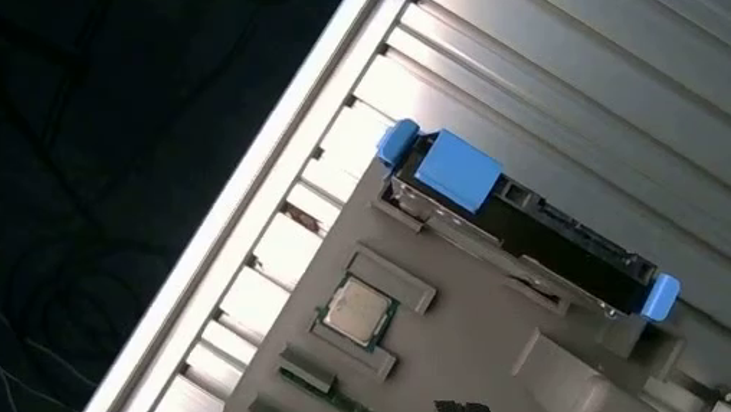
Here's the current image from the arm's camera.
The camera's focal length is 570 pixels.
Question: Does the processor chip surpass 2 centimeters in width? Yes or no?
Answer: Yes.

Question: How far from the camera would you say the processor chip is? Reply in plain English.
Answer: The distance between the lens and the processor chip is 34.3 centimeters.

